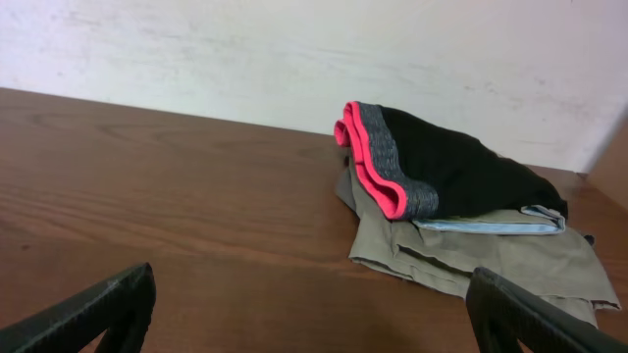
Which way should the gripper drift, right or left, to bump into the cloth near (433,176)?
=> right
With col = int(2 * x / width), which index would the black garment near (481,181) get, column 0 or column 1?
=> column 1
Suppose a robot drags the black garment near (481,181) a little to the right. Relative to the image, is that toward the centre or away from the centre?
=> away from the centre
